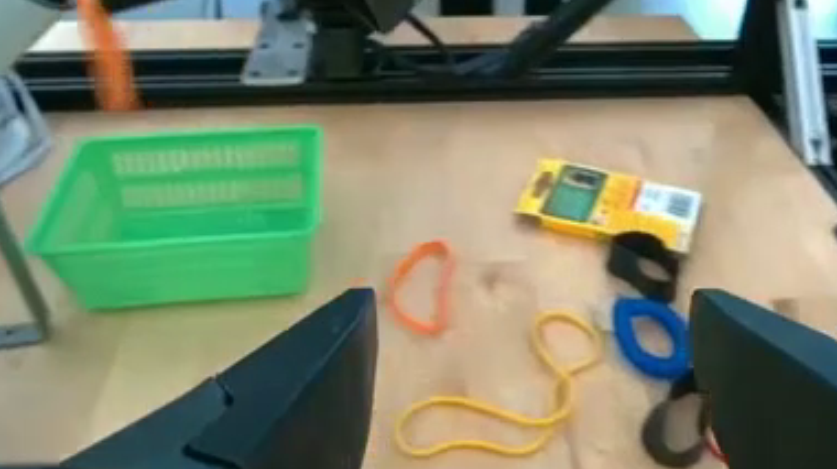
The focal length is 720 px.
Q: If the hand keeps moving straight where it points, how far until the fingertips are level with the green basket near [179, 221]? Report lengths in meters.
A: About 0.345 meters along the axis.
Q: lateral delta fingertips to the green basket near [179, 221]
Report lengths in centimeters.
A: 20.8 centimeters left to line up with the green basket near [179, 221].
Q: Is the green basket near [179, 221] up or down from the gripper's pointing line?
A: To aim directly at the green basket near [179, 221], the end effector must shift, in its own frame, down.
